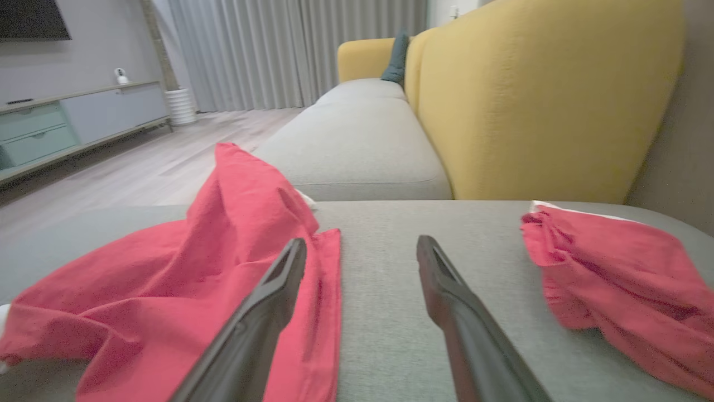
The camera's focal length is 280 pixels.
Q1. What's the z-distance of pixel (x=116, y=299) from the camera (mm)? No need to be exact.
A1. About 227 mm.

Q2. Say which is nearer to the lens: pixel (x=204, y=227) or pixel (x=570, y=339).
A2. Pixel (x=570, y=339), I think.

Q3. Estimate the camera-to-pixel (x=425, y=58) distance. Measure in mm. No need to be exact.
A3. About 1254 mm.

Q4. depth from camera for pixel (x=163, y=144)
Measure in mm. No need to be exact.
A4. Depth: 2406 mm.

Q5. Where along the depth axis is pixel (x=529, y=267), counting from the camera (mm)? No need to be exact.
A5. Roughly 275 mm from the viewpoint.

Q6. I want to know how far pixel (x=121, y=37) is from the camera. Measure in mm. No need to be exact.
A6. About 2504 mm.

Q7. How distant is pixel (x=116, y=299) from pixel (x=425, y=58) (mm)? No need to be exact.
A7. Close to 1416 mm.

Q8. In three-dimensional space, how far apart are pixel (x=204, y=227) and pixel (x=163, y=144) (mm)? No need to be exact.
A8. ~2745 mm

